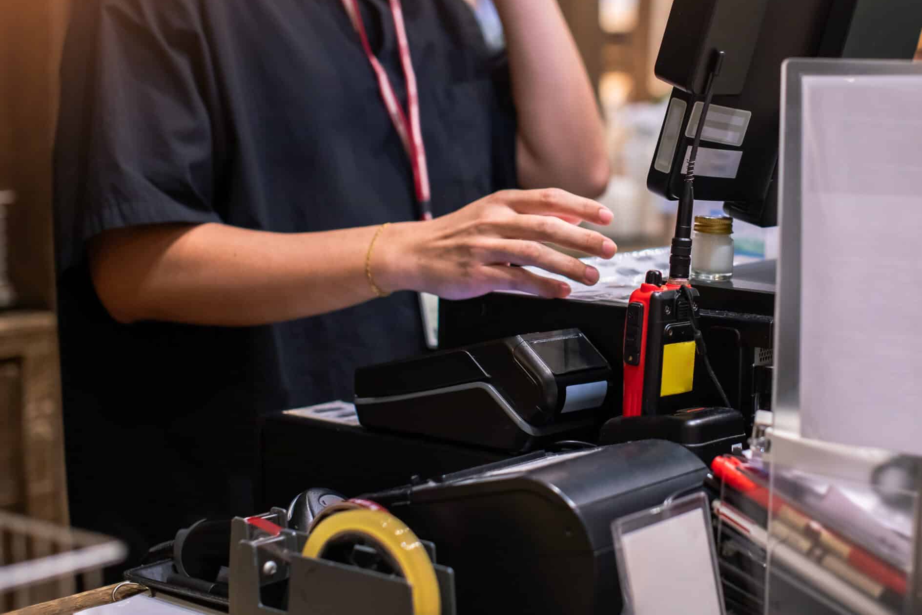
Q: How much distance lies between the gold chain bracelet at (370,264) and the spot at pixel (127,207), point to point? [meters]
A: ~0.209 meters
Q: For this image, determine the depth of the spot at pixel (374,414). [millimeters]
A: ~1024 millimeters
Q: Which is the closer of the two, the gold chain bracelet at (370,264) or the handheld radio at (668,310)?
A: the handheld radio
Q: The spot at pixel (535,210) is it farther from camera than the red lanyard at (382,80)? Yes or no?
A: no
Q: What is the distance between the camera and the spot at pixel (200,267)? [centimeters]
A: ~125.6 centimeters
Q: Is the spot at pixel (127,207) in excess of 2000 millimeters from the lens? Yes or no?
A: no
